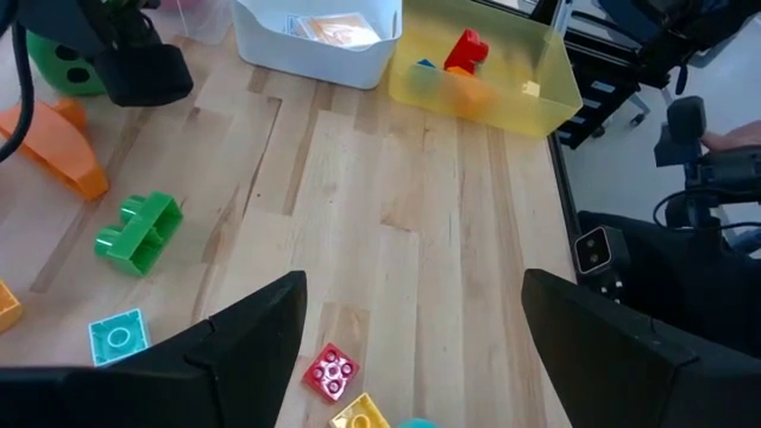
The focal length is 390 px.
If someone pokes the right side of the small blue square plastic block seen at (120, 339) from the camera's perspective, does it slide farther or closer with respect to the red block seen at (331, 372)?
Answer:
farther
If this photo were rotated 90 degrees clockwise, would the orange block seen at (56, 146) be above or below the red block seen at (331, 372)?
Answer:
above
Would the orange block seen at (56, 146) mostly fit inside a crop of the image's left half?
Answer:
yes
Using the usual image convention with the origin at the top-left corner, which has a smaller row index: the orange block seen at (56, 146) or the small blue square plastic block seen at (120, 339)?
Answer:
the orange block
